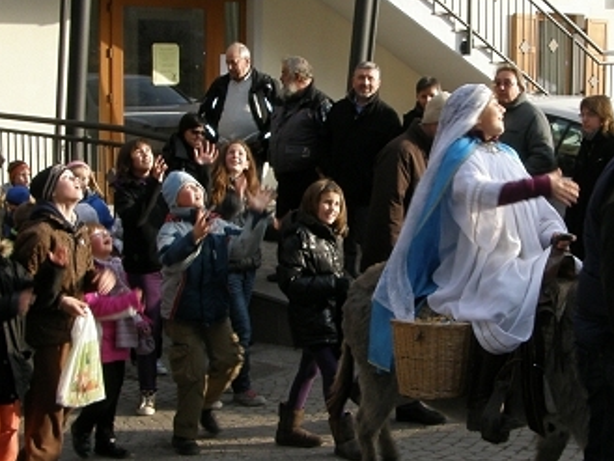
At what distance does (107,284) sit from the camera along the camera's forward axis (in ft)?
22.5

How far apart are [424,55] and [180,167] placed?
7033 mm

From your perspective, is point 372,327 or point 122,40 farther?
point 122,40

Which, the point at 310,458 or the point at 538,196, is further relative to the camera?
the point at 310,458

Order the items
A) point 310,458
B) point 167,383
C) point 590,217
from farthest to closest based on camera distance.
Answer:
point 167,383 > point 310,458 > point 590,217

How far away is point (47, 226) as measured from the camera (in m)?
6.58

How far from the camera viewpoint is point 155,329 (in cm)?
851

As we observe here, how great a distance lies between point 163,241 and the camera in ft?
24.3

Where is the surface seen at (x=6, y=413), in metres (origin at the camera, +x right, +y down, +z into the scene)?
(-1.46, 0.89, 6.38)

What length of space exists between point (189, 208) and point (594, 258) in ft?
10.1

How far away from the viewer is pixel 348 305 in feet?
21.5

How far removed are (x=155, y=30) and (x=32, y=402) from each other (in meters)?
9.12

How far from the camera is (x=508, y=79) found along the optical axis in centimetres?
950

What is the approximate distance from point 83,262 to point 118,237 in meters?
1.75

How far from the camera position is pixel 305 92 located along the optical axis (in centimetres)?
1007

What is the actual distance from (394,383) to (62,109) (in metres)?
7.71

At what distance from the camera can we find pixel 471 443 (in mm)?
7519

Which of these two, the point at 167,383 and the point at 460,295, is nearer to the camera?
the point at 460,295

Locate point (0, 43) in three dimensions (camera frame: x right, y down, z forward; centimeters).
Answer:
(-319, -194, 1374)

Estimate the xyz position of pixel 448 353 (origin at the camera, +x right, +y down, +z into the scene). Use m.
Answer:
(0.62, 0.54, 5.76)

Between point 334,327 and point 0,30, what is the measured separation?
298 inches

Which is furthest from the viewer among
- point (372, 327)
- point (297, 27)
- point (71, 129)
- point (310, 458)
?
point (297, 27)

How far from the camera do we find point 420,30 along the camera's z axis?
14.9 m
